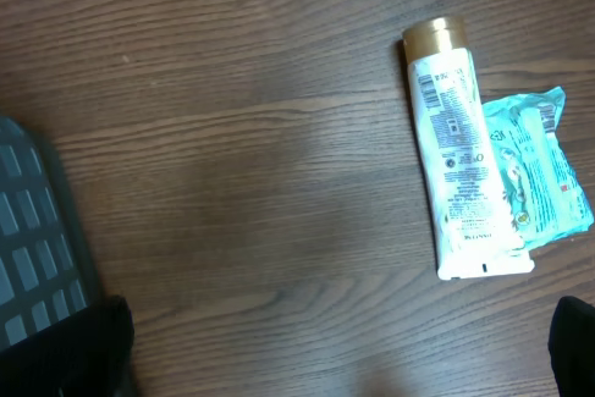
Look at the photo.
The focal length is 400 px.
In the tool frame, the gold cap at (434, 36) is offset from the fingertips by seven centimetres right, four centimetres up and twenty-four centimetres forward.
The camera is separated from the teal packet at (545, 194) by thirty-two centimetres.
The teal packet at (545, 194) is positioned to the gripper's right.
